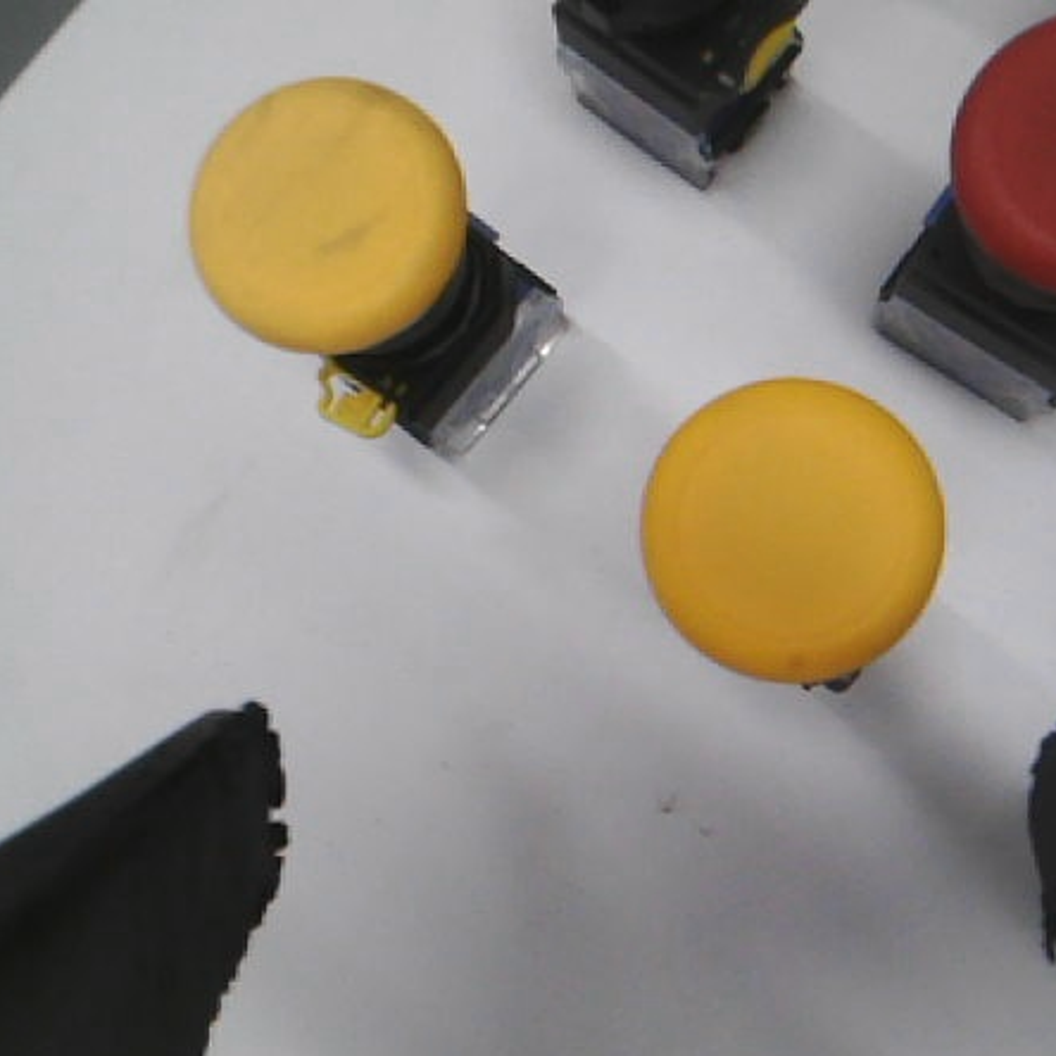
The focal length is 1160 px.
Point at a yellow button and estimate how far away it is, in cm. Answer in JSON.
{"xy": [795, 522], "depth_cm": 14.5}
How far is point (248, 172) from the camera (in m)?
0.158
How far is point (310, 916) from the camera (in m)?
0.218
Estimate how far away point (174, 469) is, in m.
0.232
